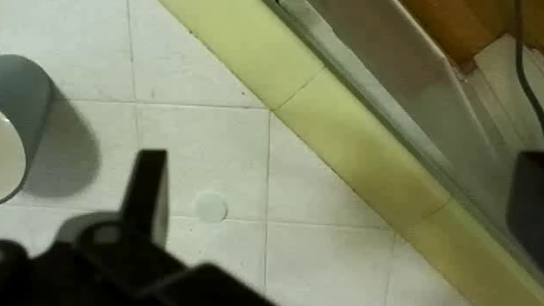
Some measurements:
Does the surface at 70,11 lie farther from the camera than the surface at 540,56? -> Nope
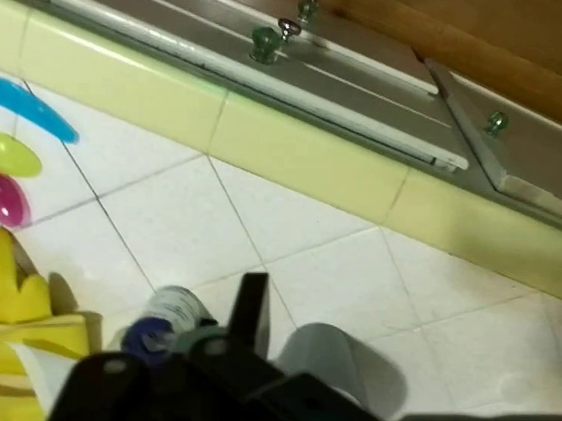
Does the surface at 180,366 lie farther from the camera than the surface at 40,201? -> Nope
